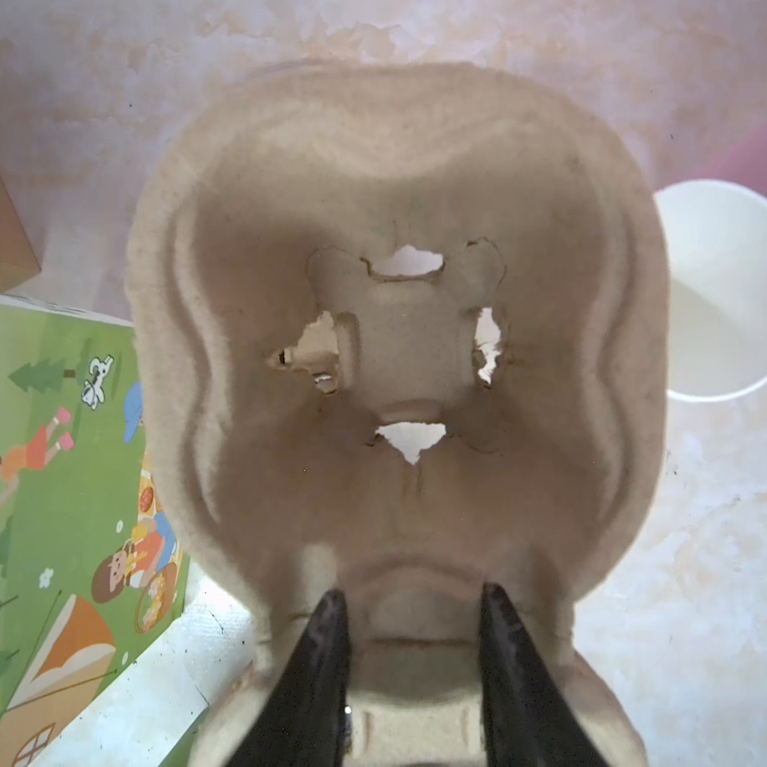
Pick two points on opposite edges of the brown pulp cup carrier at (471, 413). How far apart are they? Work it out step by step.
Real size ≈ 10.5 cm
Endpoints: (144, 413), (666, 413)
Apparent size = 666 − 144 = 522 px
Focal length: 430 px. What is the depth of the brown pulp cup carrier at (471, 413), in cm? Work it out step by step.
Depth = focal length × real size ÷ apparent size = 430 × 10.5 ÷ 522 = 8.6 cm
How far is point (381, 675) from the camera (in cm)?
9.0
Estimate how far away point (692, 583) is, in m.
0.346
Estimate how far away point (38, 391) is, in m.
0.194
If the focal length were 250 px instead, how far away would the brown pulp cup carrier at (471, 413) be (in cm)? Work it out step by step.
Depth = focal length × real size ÷ apparent size = 250 × 10.5 ÷ 522 = 5.0 cm
